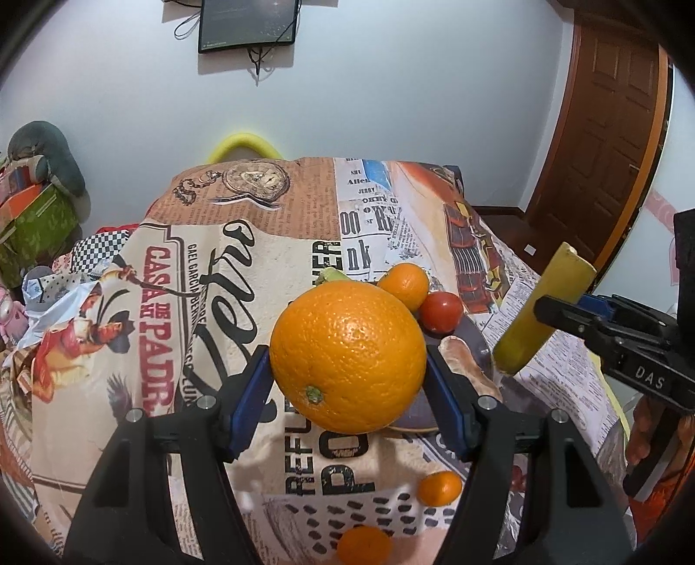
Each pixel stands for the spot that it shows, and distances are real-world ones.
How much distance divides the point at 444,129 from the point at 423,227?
1210 mm

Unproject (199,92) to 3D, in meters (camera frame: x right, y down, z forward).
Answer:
(-0.634, -0.798, 0.793)

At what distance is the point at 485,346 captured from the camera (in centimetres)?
26.3

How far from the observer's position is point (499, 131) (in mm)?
1349

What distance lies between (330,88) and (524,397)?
1276 millimetres

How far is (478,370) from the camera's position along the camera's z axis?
0.728 feet

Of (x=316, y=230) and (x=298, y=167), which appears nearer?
(x=316, y=230)

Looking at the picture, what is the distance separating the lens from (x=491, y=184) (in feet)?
5.447

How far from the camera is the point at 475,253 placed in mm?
413

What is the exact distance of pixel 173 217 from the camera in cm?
34.7

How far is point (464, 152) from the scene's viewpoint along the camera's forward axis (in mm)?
1410

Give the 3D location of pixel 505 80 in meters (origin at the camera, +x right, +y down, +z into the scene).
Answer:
(0.968, -1.230, 1.078)

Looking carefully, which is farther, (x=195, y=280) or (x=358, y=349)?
(x=195, y=280)

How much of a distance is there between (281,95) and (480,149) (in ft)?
4.059

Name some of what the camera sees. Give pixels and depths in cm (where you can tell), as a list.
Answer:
- wooden door (608, 130)
- printed cloth (173, 304): 26.1 cm
- dark plate (475, 343): 27.0 cm
- red tomato (441, 311): 26.8 cm

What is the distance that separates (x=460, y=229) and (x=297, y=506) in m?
0.456

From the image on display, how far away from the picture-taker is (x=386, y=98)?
1.076m

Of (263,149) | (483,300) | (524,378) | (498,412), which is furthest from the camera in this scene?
(263,149)
